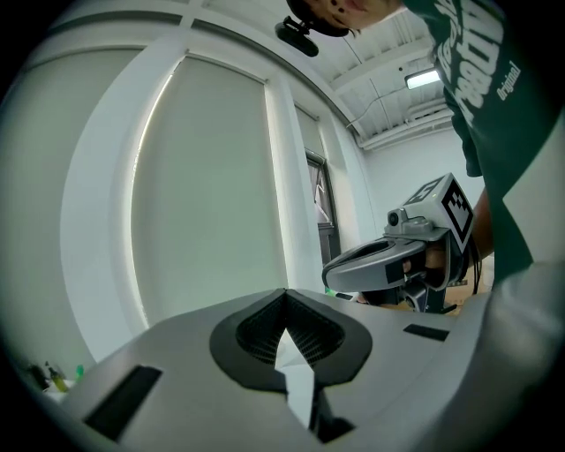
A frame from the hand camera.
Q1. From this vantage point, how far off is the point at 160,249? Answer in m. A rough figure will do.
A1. 0.41 m

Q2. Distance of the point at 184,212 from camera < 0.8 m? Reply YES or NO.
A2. YES

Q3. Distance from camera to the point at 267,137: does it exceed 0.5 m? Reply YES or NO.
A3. YES

